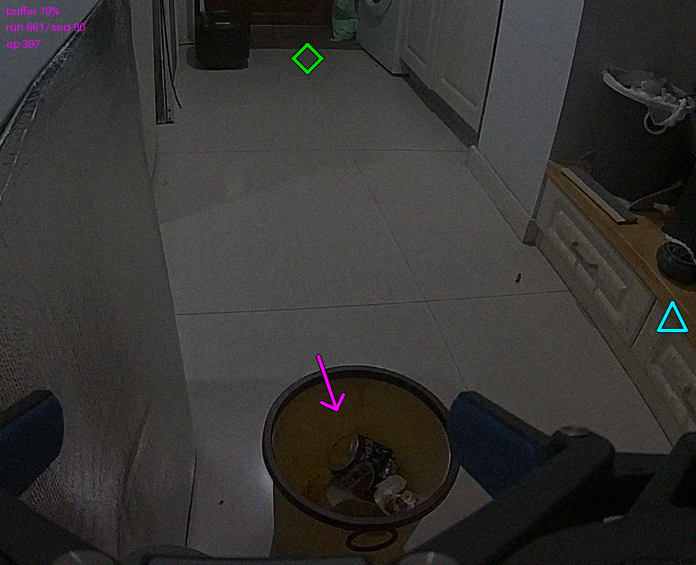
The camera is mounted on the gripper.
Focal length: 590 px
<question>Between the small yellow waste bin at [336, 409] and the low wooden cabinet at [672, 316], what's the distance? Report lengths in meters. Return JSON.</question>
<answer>{"value_m": 0.71}</answer>
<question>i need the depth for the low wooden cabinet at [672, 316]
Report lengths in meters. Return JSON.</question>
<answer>{"value_m": 1.03}</answer>
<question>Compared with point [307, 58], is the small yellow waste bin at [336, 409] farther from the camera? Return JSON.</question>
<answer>{"value": false}</answer>
